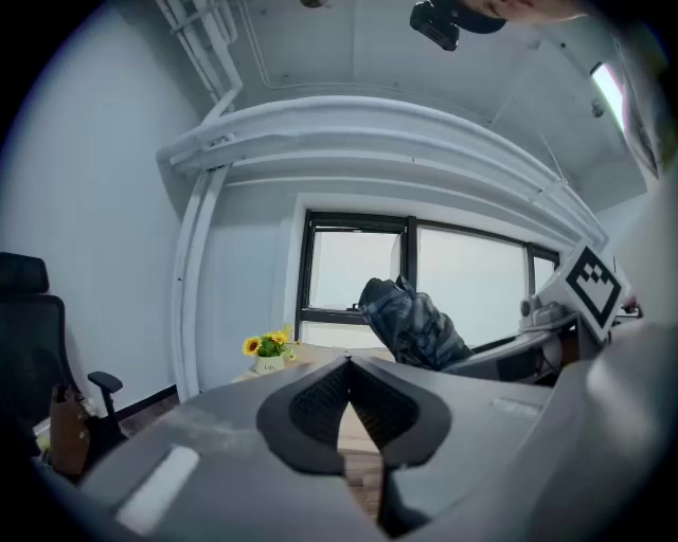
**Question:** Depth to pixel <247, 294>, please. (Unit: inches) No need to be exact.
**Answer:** Approximately 40 inches

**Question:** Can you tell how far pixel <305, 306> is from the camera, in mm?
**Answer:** Approximately 1278 millimetres

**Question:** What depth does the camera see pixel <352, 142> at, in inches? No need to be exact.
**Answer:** Approximately 32 inches

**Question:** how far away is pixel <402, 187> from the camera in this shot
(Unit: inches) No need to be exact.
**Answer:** Approximately 42 inches

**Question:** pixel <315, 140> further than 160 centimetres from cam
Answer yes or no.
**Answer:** No

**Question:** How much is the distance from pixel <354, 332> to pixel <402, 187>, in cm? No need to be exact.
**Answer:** Approximately 121 centimetres

